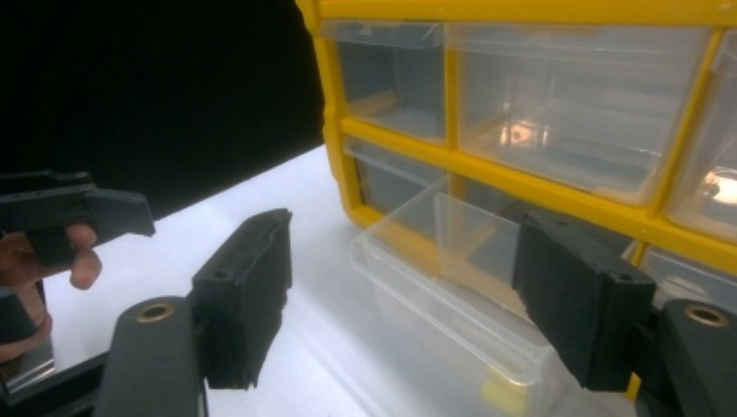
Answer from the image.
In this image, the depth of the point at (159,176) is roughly 45.3cm.
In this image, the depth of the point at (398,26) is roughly 23.1cm.
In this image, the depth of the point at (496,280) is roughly 25.2cm.
